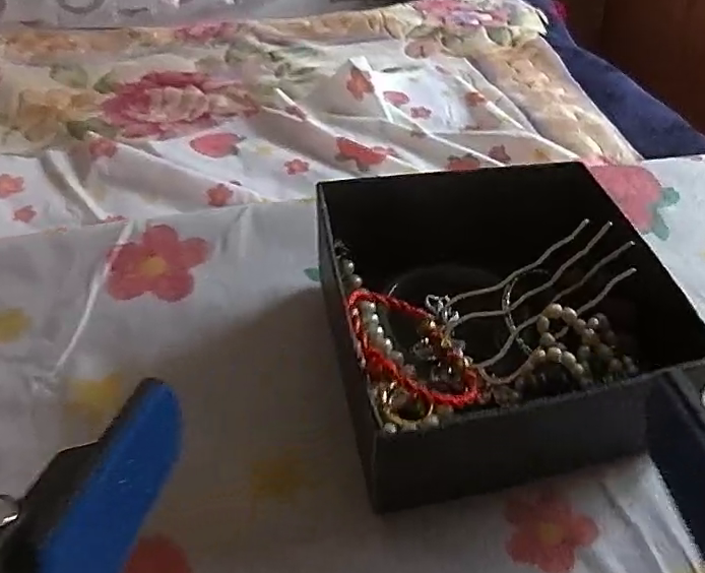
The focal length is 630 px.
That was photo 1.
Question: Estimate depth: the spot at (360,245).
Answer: 11.1 inches.

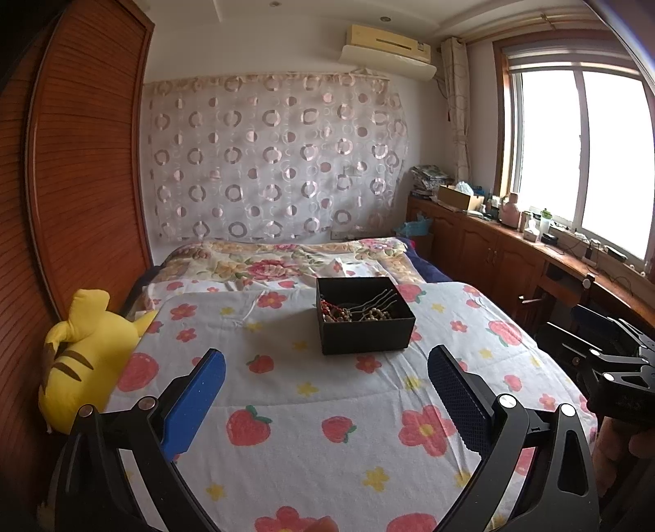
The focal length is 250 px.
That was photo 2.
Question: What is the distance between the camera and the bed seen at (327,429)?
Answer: 9.1 inches.

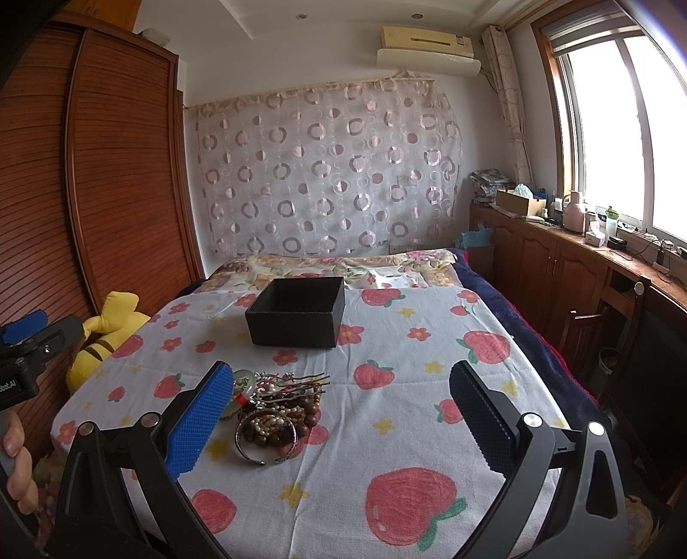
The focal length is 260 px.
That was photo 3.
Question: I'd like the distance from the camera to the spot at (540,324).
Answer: 48.3 inches.

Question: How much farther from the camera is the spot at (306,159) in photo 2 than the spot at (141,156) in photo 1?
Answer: 43.5 inches.

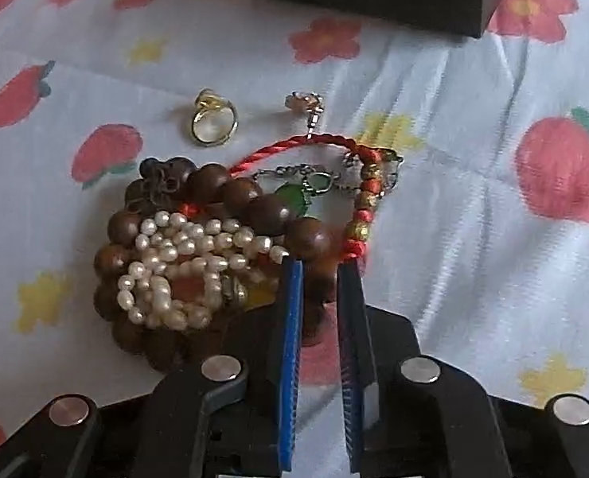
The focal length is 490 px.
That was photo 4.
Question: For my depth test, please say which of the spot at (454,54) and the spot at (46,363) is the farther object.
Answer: The spot at (454,54).

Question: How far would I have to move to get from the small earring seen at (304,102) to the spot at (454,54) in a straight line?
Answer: 2.7 inches.

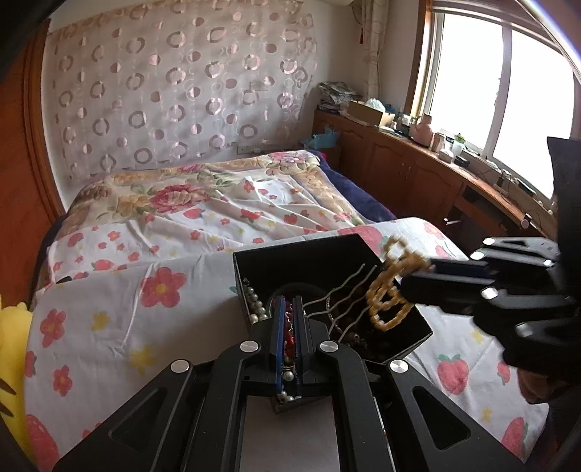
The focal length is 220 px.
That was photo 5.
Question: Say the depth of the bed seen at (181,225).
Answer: 26.8 inches.

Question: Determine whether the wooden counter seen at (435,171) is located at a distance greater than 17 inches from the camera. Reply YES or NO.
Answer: YES.

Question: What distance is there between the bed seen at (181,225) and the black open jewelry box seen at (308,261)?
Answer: 23.9 inches.

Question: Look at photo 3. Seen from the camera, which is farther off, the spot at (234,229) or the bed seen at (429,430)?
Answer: The spot at (234,229).

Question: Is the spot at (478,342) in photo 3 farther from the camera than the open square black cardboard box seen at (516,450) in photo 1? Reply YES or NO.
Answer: YES.

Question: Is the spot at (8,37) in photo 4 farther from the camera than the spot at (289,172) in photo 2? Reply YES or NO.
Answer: NO.

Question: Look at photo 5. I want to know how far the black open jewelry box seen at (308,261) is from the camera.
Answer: 8.4 inches.

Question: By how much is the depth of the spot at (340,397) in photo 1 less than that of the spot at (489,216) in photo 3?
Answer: 59.4 inches.

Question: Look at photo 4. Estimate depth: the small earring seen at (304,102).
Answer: 7.1 inches.

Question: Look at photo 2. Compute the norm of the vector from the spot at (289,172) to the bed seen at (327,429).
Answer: 79.8 inches.

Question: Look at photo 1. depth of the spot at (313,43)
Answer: 45.3 inches.

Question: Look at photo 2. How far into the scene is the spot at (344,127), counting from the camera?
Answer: 72.8 inches.

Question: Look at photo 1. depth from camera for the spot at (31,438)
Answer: 9.1 inches.

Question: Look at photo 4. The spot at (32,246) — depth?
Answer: 7.0 inches.

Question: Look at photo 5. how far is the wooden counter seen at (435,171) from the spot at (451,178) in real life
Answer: 4.5 inches.

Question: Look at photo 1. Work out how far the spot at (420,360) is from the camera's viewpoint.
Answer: 9.6 inches.

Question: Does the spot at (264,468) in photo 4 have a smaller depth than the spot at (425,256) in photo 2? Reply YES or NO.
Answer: YES.

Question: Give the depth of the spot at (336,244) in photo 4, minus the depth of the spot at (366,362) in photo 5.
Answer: 3.1 inches.

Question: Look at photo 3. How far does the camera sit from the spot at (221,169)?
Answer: 76.9 inches.

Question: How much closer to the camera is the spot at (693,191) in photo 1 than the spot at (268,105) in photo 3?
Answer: 54.3 inches.

